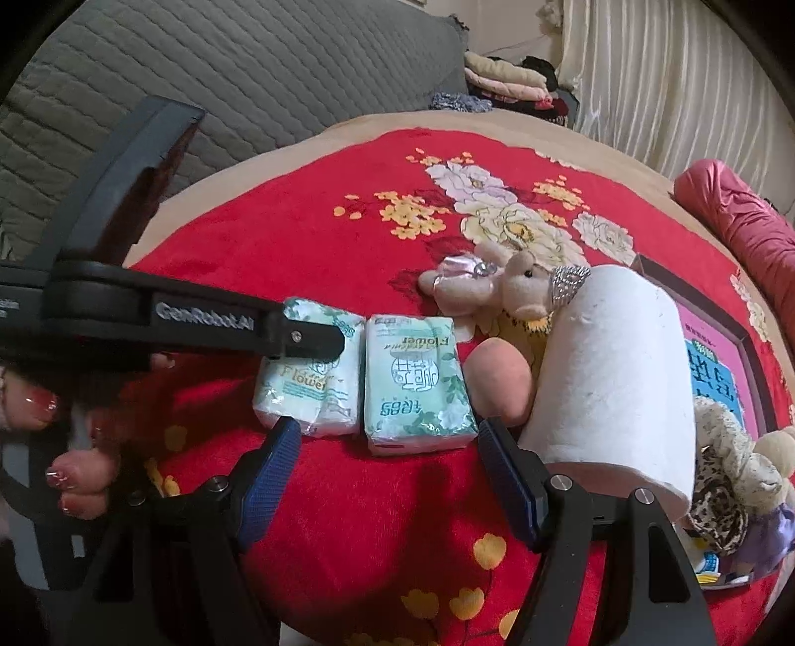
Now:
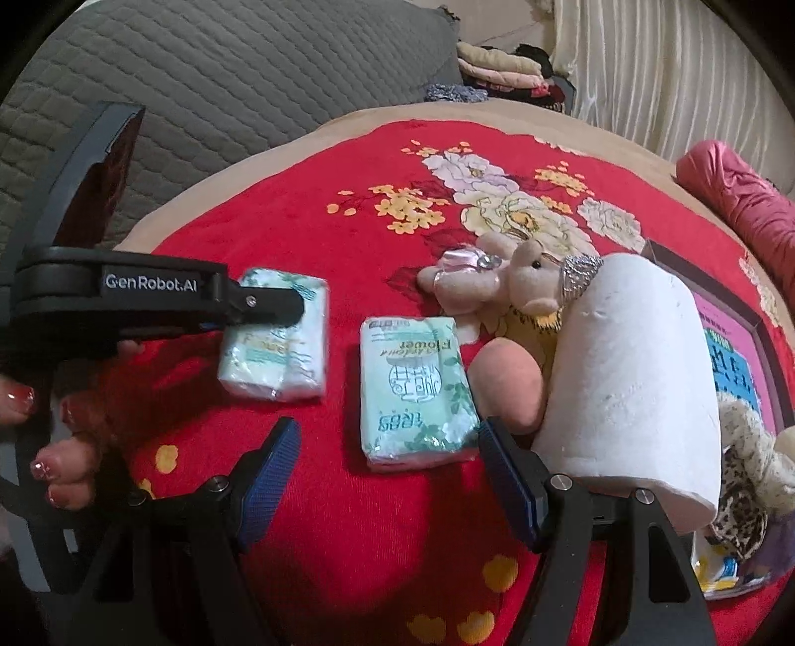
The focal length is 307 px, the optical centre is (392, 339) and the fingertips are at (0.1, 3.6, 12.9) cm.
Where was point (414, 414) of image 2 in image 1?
[413, 401]
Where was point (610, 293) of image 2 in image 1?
[597, 302]
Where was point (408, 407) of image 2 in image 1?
[407, 395]
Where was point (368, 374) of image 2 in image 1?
[373, 366]
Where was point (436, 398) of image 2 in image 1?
[433, 388]
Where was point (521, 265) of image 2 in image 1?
[514, 273]
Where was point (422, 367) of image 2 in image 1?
[422, 361]
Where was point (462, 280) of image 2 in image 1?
[460, 285]
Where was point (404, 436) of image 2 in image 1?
[403, 420]
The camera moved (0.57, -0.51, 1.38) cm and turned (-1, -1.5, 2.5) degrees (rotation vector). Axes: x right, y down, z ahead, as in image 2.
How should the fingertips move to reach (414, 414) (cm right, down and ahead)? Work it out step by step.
Match in image 1: (413, 401)
Lens distortion: small
Corrected for the turn = (413, 401) rotated by (1, 1.5, -2.5) degrees = (424, 394)
Disparity in y = 394 - 414 = -20 px
Pixels from centre = 394 - 339 = 55 px
Depth = (focal length * move down - pixels from centre * move ahead) / disparity = (307 * (-0.51) - 55 * 1.38) / (-20) = (-156.57 - 75.9) / (-20) = -232.47 / (-20) = 11.6 cm
Right of the camera = (x - centre x) * depth / focal length = (414 - 392) * 11.6 / 307 = 0.8 cm
Down from the camera = (y - centre y) * depth / focal length = (414 - 339) * 11.6 / 307 = 2.8 cm
Offset = (right, down, depth) - fingertips = (0.8, 2.8, 11.6) - (0.1, 3.6, 12.9) = (0.7, -0.8, -1.3) cm
Between the fingers? maybe
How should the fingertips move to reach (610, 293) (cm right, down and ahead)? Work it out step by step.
Match in image 1: (597, 302)
Lens distortion: too large to triangulate
Depth: about 11.1 cm
Right of the camera: about 9.8 cm
Down from the camera: about -2.1 cm
Offset = (right, down, depth) - fingertips = (9.8, -2.1, 11.1) - (0.1, 3.6, 12.9) = (9.7, -5.7, -1.8) cm
Between the fingers? no
